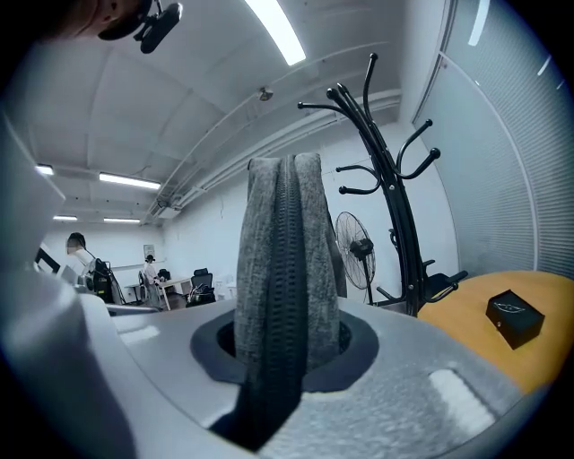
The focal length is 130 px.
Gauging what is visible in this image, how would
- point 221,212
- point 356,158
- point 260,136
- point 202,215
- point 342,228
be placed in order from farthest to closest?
1. point 202,215
2. point 221,212
3. point 260,136
4. point 356,158
5. point 342,228

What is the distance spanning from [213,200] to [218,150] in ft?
3.868

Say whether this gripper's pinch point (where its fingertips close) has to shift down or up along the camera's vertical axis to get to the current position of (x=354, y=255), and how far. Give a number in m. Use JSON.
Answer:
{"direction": "down", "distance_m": 0.227}

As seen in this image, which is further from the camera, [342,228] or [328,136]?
[328,136]

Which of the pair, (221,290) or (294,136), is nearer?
(294,136)

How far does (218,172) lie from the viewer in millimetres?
2120

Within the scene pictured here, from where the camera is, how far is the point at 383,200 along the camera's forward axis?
1.528 meters

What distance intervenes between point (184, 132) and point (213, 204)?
1.677 metres

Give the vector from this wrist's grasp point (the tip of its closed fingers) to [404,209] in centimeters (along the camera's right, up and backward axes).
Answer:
(27.5, 9.1, -14.3)

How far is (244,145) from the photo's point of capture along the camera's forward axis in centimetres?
224.5

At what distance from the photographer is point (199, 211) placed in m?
3.221

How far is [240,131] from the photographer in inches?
78.55

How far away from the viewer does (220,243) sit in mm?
2797

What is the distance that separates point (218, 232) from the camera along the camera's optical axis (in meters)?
2.829

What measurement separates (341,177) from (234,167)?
169.0cm

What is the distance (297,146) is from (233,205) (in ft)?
5.450

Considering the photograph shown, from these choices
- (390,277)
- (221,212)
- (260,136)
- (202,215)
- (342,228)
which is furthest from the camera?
(202,215)

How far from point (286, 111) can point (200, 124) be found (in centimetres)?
160.4

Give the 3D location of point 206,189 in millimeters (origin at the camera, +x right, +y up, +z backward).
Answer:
(-1655, 757, -2533)

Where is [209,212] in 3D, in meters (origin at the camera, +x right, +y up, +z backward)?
(-1.861, 0.338, -3.014)

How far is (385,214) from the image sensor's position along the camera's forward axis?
4.987ft

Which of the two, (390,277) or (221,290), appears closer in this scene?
(390,277)

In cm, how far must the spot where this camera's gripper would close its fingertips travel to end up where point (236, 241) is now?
268.4

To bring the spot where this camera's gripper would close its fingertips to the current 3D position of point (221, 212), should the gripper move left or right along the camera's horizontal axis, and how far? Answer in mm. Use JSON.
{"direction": "left", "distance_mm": 1406}

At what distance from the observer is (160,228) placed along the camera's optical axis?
4.451 m

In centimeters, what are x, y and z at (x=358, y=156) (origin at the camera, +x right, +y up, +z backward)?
(101.9, 98.8, -167.1)

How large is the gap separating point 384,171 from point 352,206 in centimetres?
160.7
